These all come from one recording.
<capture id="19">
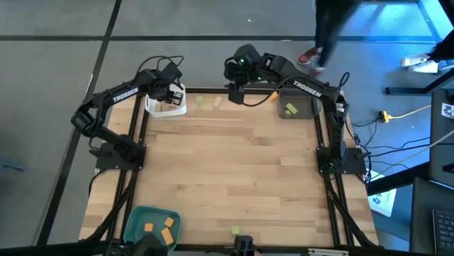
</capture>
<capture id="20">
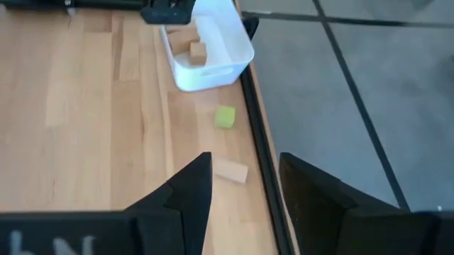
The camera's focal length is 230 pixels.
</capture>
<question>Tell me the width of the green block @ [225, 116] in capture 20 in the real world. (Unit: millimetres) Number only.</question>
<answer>33</answer>
